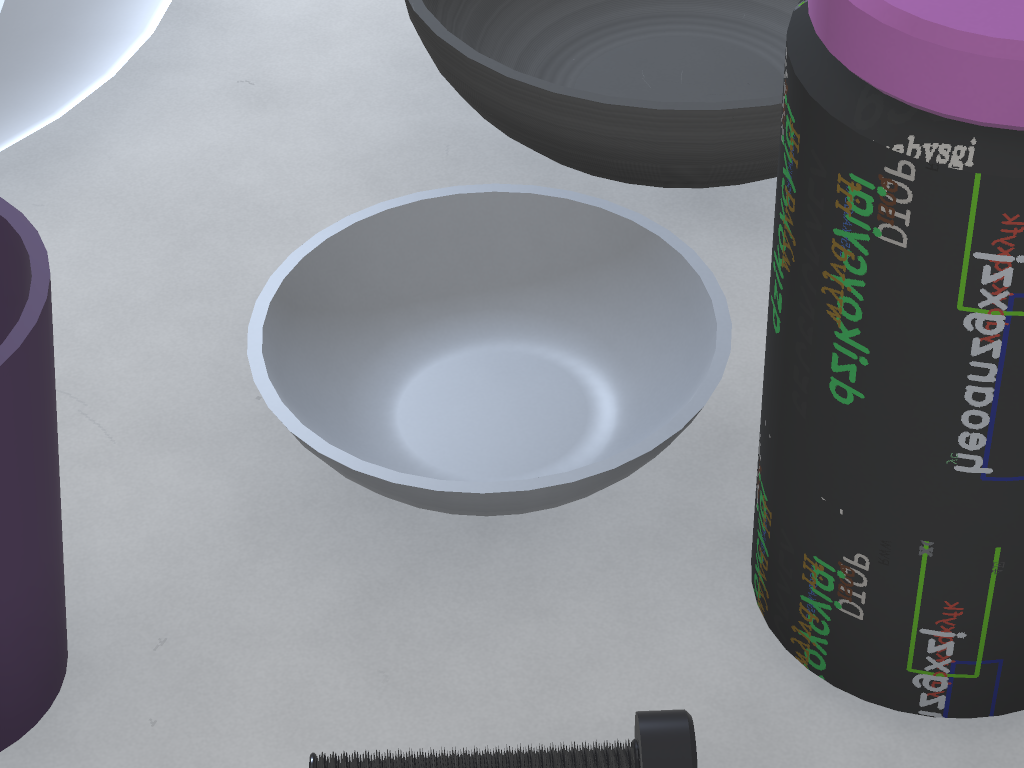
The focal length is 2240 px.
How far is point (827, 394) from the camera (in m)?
0.368
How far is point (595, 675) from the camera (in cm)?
41.8
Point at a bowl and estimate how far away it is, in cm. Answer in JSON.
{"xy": [489, 346], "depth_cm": 48.5}
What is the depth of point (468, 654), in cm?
42.3
